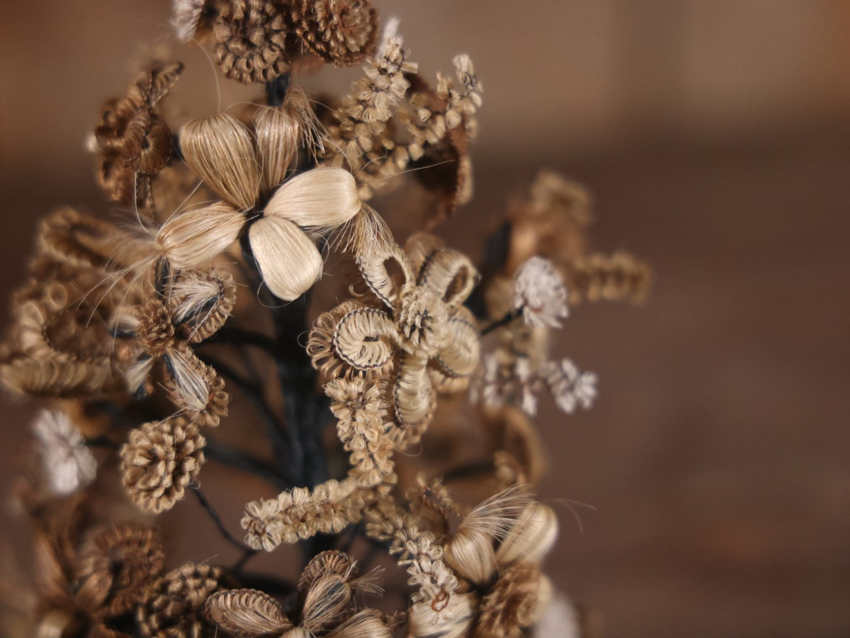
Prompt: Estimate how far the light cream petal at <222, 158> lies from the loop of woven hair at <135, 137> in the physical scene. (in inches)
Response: 0.7 inches

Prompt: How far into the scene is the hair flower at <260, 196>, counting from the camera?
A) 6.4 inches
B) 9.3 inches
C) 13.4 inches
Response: A

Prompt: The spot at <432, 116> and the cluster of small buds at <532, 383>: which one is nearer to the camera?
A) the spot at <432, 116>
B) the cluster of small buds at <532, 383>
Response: A

